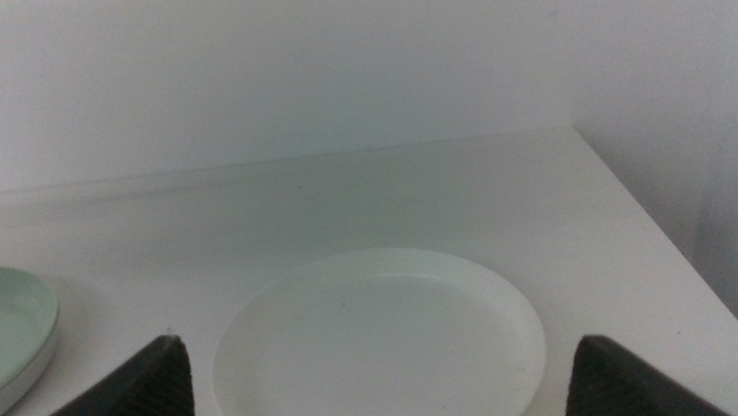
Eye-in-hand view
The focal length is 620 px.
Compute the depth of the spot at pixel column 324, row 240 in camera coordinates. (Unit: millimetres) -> Roughly 495 millimetres
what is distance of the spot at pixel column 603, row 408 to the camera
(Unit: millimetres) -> Roughly 104 millimetres
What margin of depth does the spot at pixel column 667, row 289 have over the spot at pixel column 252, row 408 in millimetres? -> Roughly 65 millimetres
